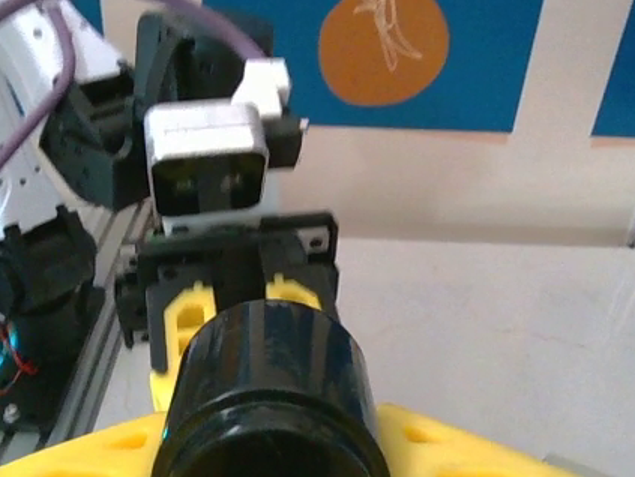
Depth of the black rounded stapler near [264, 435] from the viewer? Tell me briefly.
About 6 centimeters.

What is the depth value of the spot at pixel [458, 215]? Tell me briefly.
About 87 centimeters from the camera.

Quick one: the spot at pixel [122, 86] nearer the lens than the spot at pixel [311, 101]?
yes

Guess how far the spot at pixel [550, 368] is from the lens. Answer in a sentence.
It's 61 centimeters away.

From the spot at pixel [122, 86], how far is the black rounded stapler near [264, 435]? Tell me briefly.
approx 33 centimeters

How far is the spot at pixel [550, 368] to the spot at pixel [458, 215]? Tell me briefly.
Roughly 31 centimeters in a straight line.

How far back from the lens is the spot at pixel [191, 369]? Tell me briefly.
Estimated at 8 centimeters.

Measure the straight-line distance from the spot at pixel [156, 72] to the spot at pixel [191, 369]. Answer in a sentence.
It's about 24 centimeters.

